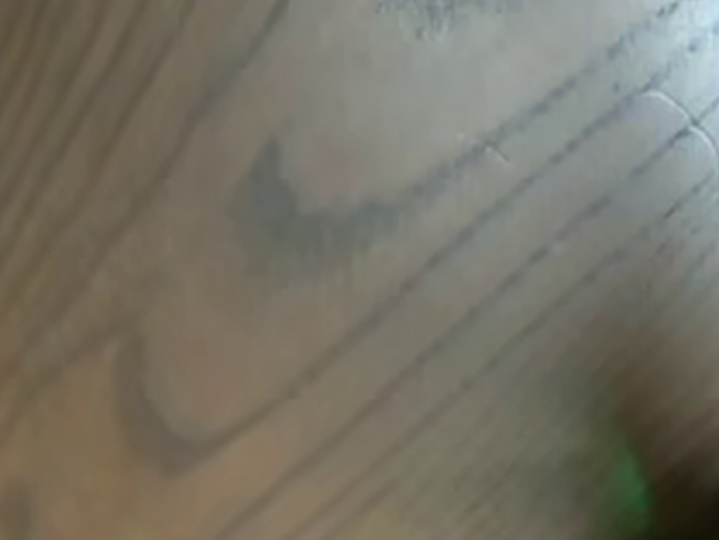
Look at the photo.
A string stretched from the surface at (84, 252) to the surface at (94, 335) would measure 3.1 centimeters.
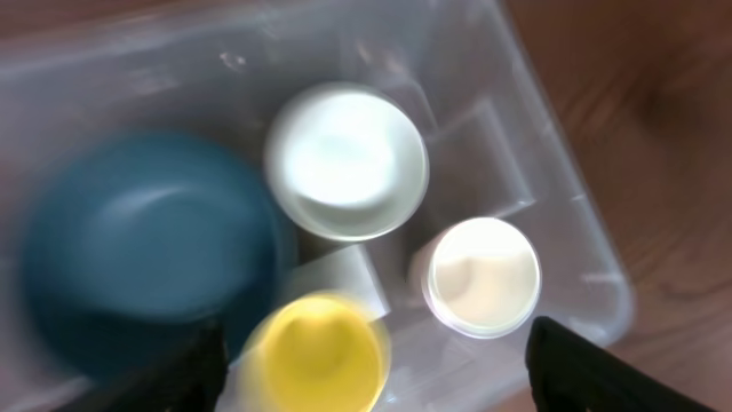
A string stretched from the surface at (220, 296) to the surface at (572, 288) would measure 27.6 centimeters.
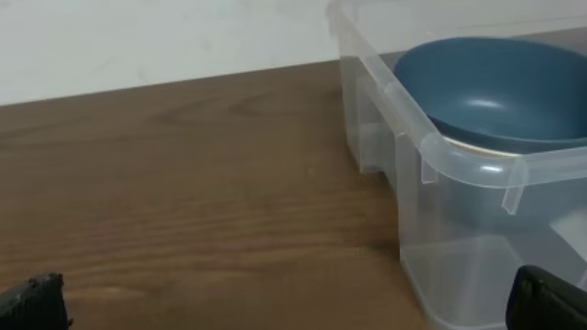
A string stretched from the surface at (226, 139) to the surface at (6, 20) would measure 30.4 centimeters.
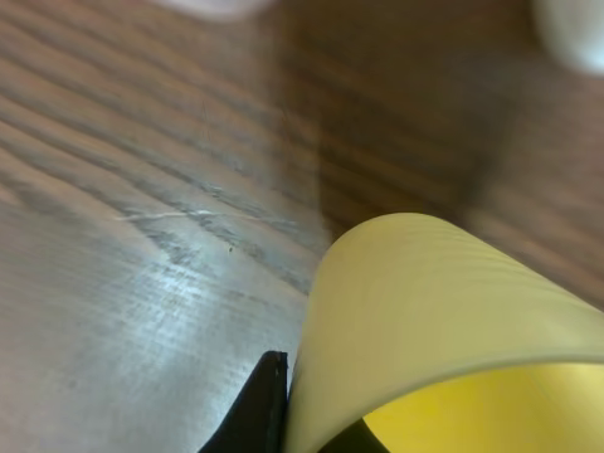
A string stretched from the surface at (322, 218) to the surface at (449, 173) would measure 5.1 centimeters.
